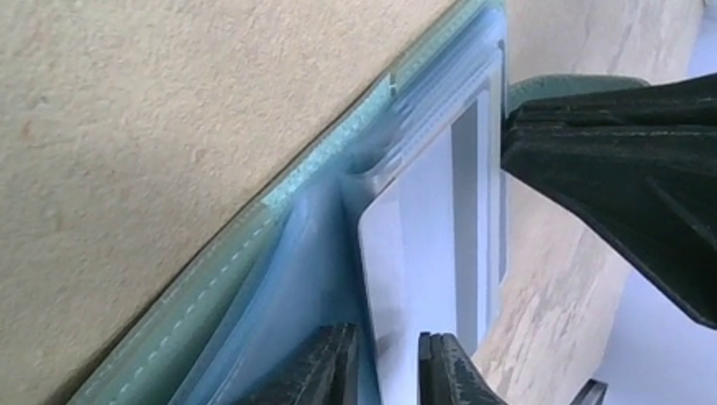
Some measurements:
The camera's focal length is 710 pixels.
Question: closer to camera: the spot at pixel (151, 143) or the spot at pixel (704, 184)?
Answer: The spot at pixel (151, 143)

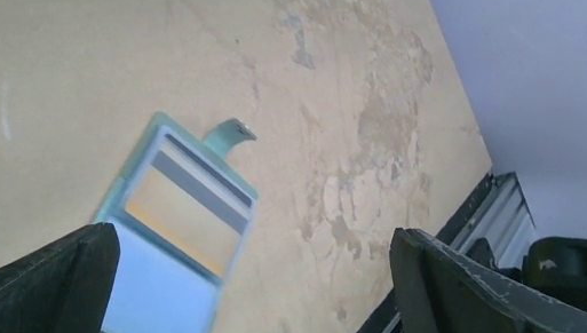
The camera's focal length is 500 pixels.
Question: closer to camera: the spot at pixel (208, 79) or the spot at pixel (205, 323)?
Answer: The spot at pixel (205, 323)

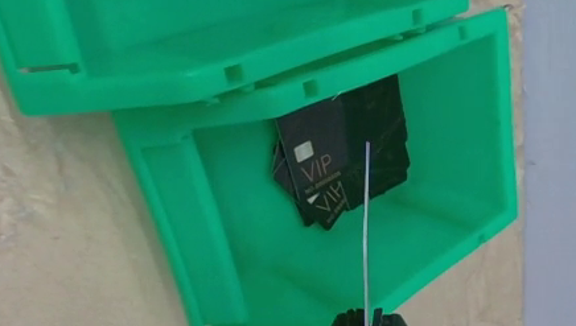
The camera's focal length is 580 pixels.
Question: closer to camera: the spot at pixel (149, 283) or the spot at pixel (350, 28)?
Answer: The spot at pixel (350, 28)

